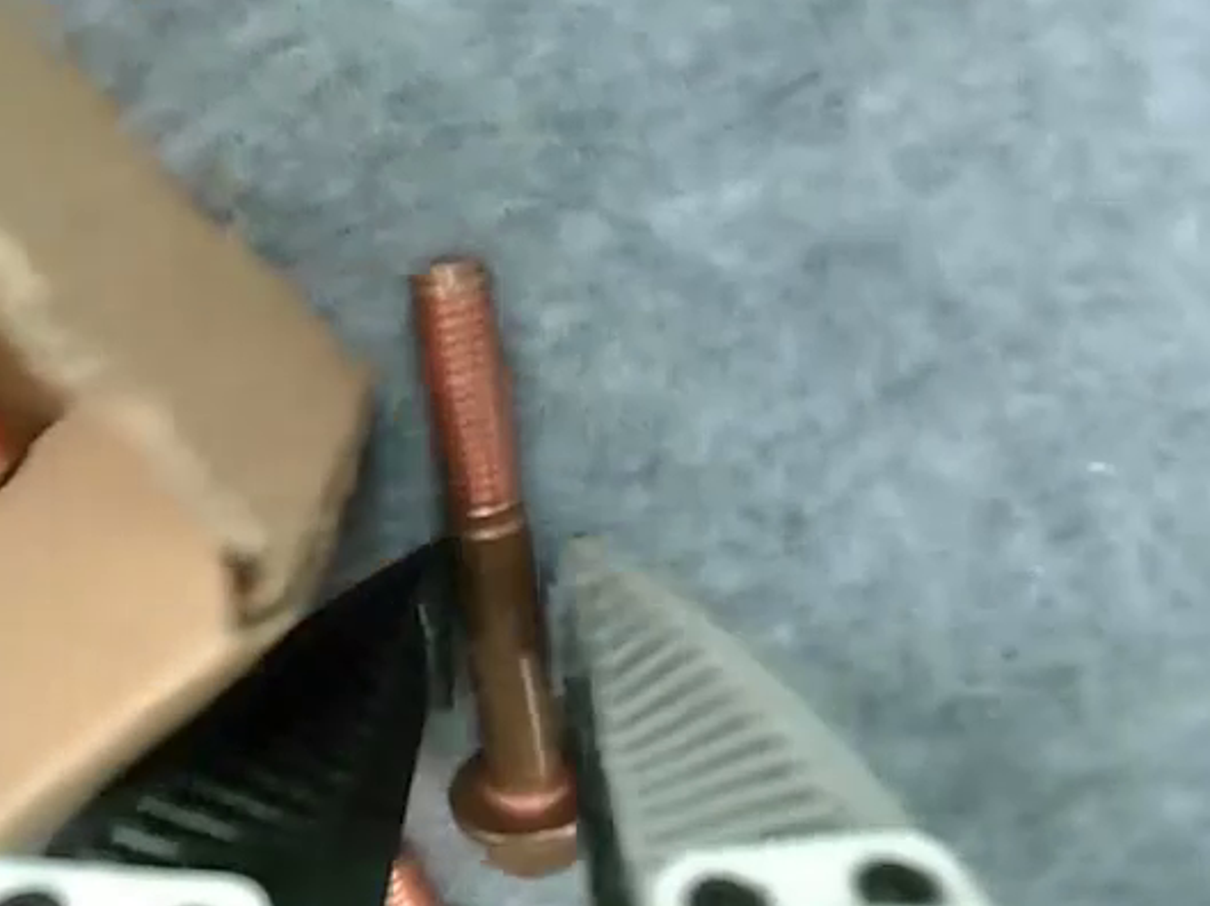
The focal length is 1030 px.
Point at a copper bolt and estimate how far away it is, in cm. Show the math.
Location: (515, 788)
Edges: (472, 260), (518, 873)
Apparent size = √((518 − 472)² + (873 − 260)²) = 615 px
Physical size ≈ 7.2 cm
Distance = focal length × physical size ÷ apparent size = 1030 × 7.2 ÷ 615 = 12.1 cm
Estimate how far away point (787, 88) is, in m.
0.104
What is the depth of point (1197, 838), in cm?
13.5
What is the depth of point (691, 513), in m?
0.122
